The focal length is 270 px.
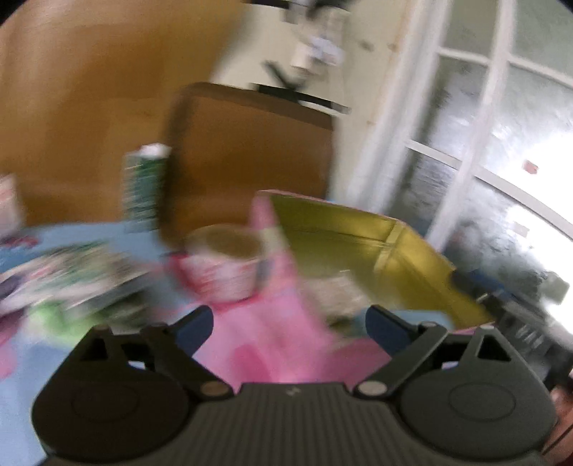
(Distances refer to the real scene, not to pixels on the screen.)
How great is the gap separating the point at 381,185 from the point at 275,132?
1.069 ft

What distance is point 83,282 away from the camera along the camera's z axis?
156 millimetres

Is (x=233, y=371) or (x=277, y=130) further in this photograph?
(x=277, y=130)

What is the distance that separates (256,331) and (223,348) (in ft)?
0.138

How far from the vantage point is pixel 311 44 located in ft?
1.149

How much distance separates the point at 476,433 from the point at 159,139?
0.480 metres

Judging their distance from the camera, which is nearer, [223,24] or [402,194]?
[223,24]

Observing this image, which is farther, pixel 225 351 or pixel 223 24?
pixel 223 24

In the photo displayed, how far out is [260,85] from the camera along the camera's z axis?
0.418 meters

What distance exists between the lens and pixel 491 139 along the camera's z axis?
386 millimetres

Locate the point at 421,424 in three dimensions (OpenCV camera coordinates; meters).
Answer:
(0.028, 0.038, 0.043)

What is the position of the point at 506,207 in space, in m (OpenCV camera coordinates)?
(0.398, -0.073, 0.378)

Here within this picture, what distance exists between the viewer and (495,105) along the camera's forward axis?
0.358m

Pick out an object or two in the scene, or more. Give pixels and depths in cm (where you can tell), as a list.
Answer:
- blue-covered table (53,358)
- brown board (250,157): 46.0 cm
- open gold box (376,247): 53.4 cm
- green-and-white carton (142,182): 33.9 cm
- pink soft cloth (272,344): 24.2 cm
- patterned fabric cup (224,269): 26.5 cm

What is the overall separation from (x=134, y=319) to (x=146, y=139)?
31.1 centimetres

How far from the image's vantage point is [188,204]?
444 mm

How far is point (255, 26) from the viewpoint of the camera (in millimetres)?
345

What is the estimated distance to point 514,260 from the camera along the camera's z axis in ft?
1.208
